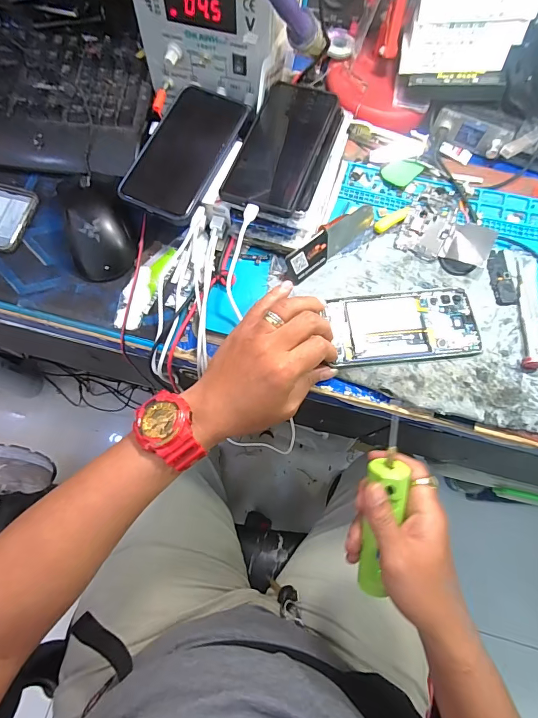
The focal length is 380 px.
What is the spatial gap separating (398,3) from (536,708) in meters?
1.588

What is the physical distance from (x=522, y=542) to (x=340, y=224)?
4.015 ft

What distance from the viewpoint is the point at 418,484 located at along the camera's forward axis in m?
0.333

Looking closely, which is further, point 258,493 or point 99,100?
point 258,493

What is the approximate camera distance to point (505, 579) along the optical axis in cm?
114.9

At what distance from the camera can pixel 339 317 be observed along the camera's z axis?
384mm

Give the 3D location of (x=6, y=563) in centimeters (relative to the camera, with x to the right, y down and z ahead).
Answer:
(-19.1, 14.9, 27.3)

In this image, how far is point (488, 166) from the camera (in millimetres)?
463

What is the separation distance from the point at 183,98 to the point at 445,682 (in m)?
0.598

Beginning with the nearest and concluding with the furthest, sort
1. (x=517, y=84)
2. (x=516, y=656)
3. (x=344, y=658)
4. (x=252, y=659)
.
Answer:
1. (x=252, y=659)
2. (x=517, y=84)
3. (x=344, y=658)
4. (x=516, y=656)

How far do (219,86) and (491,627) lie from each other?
153.7 cm

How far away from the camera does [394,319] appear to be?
38.1 centimetres

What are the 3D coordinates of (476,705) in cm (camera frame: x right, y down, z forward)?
(15.5, 25.9, 28.1)

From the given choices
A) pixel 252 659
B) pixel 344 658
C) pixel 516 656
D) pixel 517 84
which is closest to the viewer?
pixel 252 659

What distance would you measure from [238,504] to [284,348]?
0.902m

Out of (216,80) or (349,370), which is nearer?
(349,370)

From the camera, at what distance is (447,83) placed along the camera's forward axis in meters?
0.420

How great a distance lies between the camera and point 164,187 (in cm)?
38.1

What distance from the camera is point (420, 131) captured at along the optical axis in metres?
0.465

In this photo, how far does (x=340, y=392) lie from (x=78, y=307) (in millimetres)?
285

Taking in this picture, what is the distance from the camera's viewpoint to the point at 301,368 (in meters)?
0.314

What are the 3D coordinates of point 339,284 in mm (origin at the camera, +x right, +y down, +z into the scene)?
(76, -79, 401)

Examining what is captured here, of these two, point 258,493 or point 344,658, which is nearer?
point 344,658
